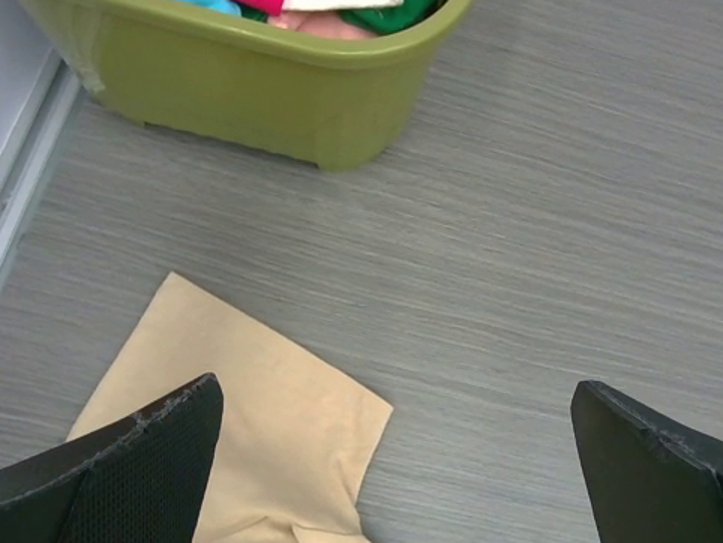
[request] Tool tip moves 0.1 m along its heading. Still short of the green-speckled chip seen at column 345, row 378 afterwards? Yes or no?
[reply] I can't find the green-speckled chip in this picture.
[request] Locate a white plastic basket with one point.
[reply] I don't see any white plastic basket in this image.
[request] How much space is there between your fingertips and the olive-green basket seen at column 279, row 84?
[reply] 0.231 m
